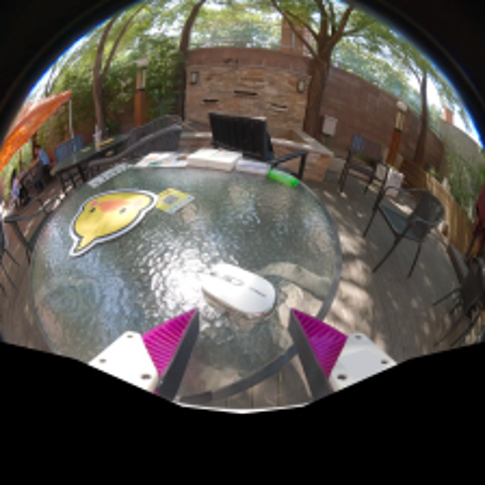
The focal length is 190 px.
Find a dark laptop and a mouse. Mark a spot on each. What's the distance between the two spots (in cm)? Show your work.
Dark laptop: pixel (241, 139), depth ≈ 100.2 cm
Mouse: pixel (239, 289), depth ≈ 23.0 cm
Offset across the image ≈ 66.0 cm
Depth offset = 100.2 - 23.0 = 77.2 cm
Distance = √(offset across the image² + depth offset²) = √(66.0² + 77.2²) = 101.6 cm
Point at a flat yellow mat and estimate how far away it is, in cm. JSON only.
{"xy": [109, 219], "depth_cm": 33.3}
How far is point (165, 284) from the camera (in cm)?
24.4
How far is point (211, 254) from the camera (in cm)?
29.7
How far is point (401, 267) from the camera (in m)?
1.360
